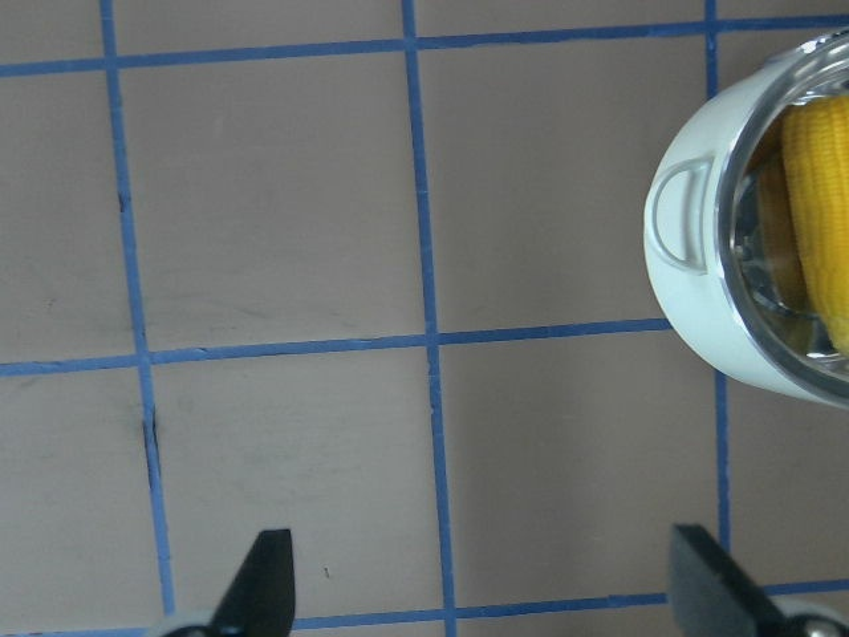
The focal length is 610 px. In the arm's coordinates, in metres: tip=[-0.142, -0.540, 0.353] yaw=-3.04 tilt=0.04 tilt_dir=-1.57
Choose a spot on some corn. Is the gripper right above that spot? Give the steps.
Corn: pixel (815, 132)
Spot straight below the gripper: (442, 361)
Error right in the image: about 0.254 m
Error up in the image: about 0.164 m
Image right, in the arm's axes = (cos(yaw), sin(yaw)) = (cos(-3.04), sin(-3.04)) = (-0.995, -0.101)
Image up, in the arm's axes = (-sin(yaw), cos(yaw)) = (0.101, -0.995)
Move = error right * image right + error up * image up = 0.254 * (-0.995, -0.101) + 0.164 * (0.101, -0.995) = (-0.236, -0.189) m
New position = tip + move = (-0.142, -0.540) + (-0.236, -0.189) = (-0.378, -0.729) m
Length of the move = sqrt((-0.236)^2 + (-0.189)^2) = 0.302 m
Lined up (within 0.02 m)? 0.302 >= 0.02, so no
